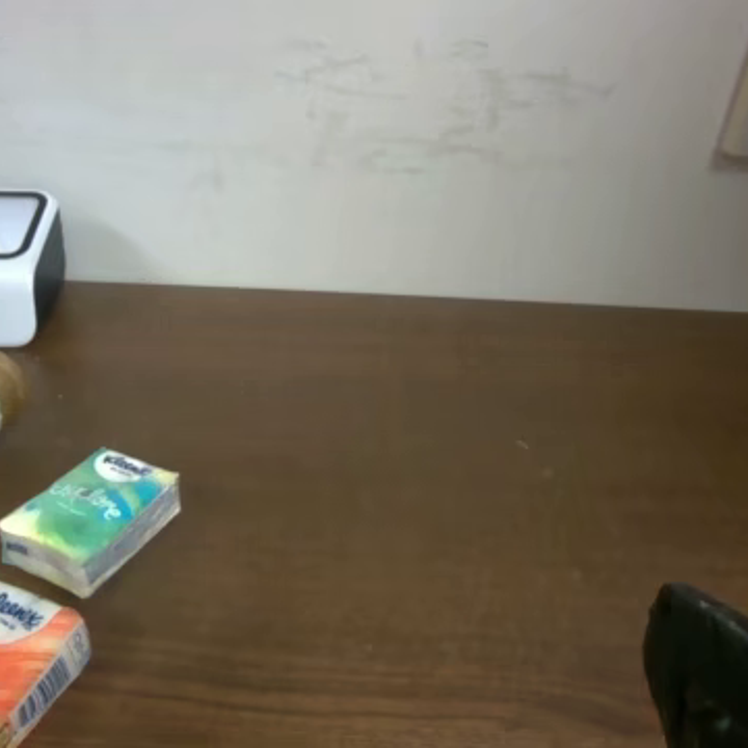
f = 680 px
- Is the orange pack @ (30,634) more or less of a hazard to an arm working on the left side of the view than to one on the right?
= more
- To make more packing room between the gripper and the green tissue pack @ (71,537), which direction should the green tissue pack @ (71,537) be pushed, as seen from the camera, right or left?
= left
- Suppose a camera move to centre the orange pack @ (30,634) is too large. Which side of centre will the orange pack @ (30,634) end up on, left or right?
= right
